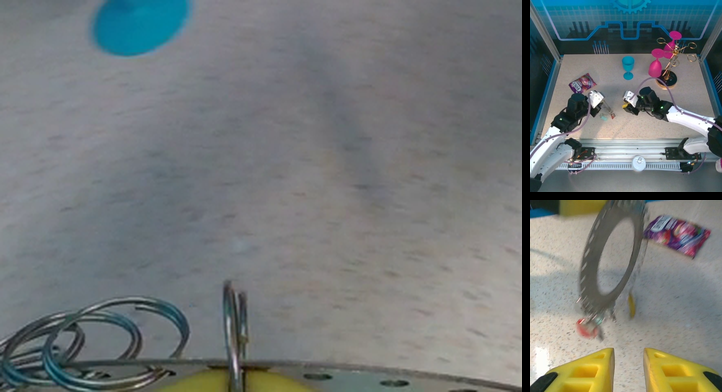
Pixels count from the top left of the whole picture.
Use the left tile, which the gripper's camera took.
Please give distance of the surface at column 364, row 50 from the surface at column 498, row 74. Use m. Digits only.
0.079

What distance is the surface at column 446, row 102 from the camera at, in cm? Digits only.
35.8

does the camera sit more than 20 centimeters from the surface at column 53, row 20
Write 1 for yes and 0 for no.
1

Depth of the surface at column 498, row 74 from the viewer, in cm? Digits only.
36.1

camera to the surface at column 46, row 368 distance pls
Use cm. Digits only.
11.1

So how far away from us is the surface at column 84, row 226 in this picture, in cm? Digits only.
36.5

